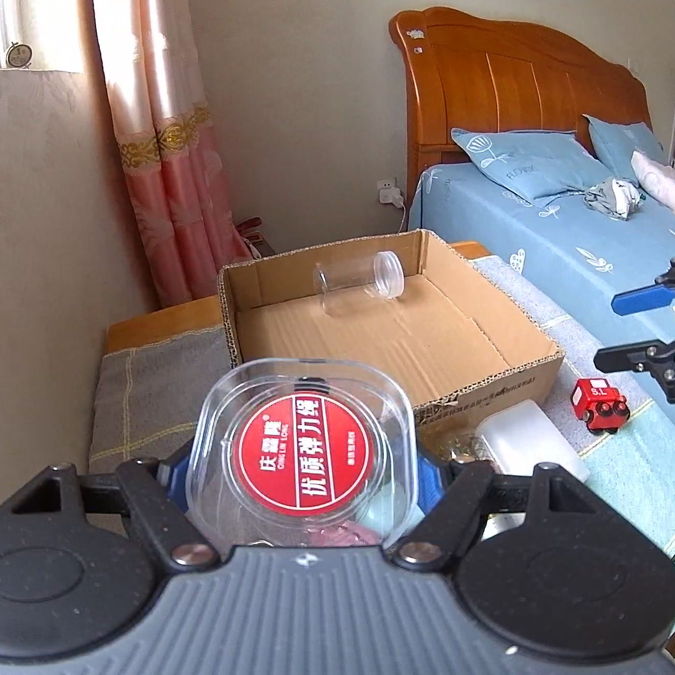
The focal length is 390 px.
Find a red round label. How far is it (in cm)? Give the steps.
Location: (303, 458)
Opposite edges: (251, 417), (356, 493)
Size in the image = sqrt((356 - 251)**2 + (493 - 417)**2) = 130 px
True size ~ 4.2 cm
Distance = focal length * true size / size in the image = 390 * 4.2 / 130 = 12.6 cm
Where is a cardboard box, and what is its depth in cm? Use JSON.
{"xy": [465, 352], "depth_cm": 35.5}
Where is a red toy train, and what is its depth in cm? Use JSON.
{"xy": [600, 406], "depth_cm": 26.9}
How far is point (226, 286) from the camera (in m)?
0.395
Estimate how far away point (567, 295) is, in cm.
73.8
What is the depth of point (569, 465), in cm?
22.6
